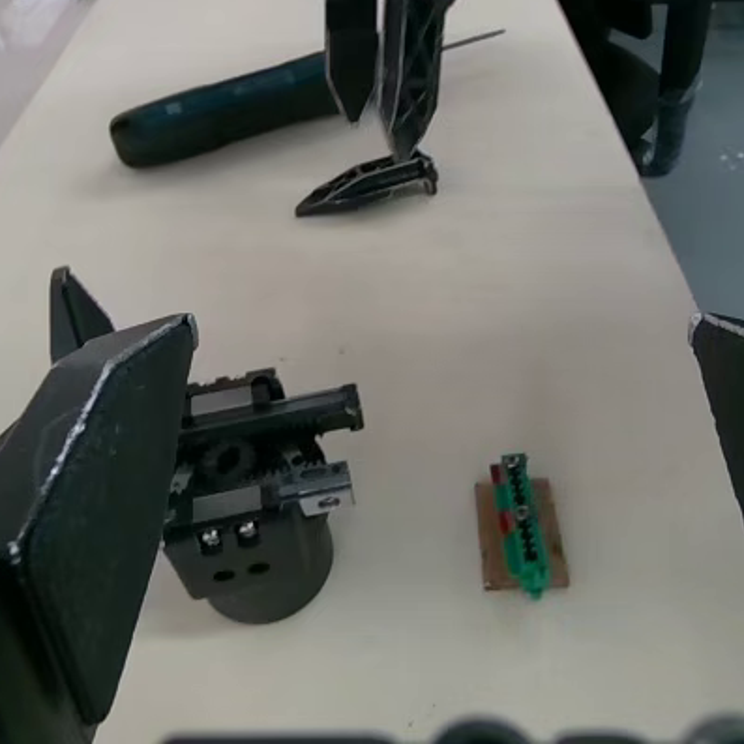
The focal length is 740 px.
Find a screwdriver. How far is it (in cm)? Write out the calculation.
Pixel: (229, 113)
Edge pixels: (214, 86), (231, 141)
Span in the image = sqrt((231 - 214)^2 + (141 - 86)^2) = 58 px
Physical span ≈ 3.3 cm
Depth = focal length * physical span / span in the image = 740 * 3.3 / 58 = 42.1 cm
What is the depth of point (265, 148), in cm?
44.8
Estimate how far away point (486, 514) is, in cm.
26.1
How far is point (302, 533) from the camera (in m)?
0.211
